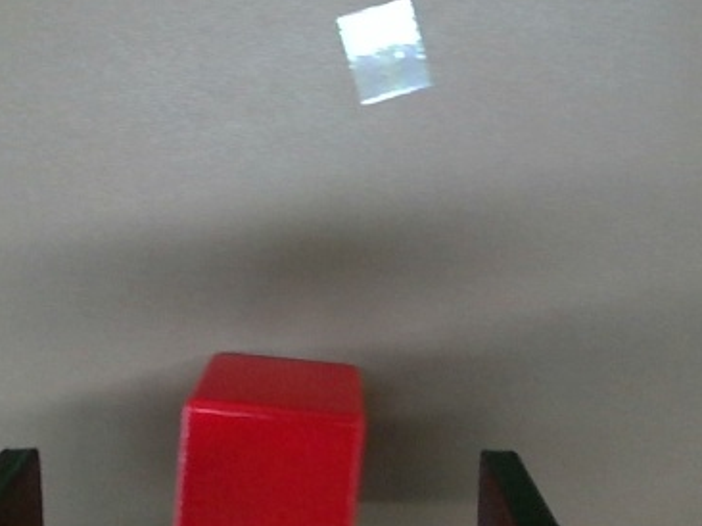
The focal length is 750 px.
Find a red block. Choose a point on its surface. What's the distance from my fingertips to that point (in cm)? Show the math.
Where the fingertips would meet: at (262, 468), depth ~ 16.4 cm
Red block: at (271, 438), depth ~ 20.1 cm
Ahead = object depth - fingertip depth = 20.1 - 16.4 = 3.7 cm
Right of the fingertips ~ 0.0 cm
Down from the fingertips ~ 0.6 cm
Total distance = sqrt(ahead**2 + right**2 + down**2) = sqrt(3.7**2 + 0.0**2 + 0.6**2) = 3.7 cm
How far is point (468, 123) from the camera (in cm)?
24.4
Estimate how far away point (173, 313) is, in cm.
24.8
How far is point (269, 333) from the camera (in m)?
0.249
